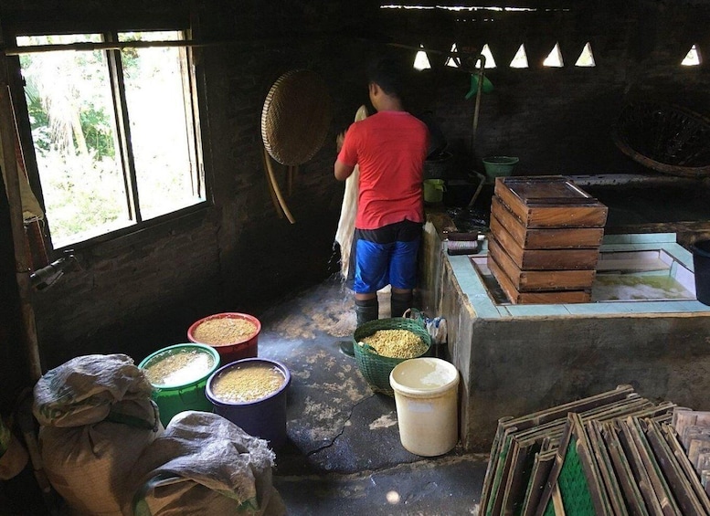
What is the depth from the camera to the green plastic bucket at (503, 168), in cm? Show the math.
Edges: (484, 169), (519, 161)
Real span across the view ~ 33.7 cm
Span in pixels = sqrt((519 - 484)**2 + (169 - 161)**2) = 36 px
Focal length ~ 570 px
Distance = focal length * real span / span in pixels = 570 * 33.7 / 36 = 533.6 cm
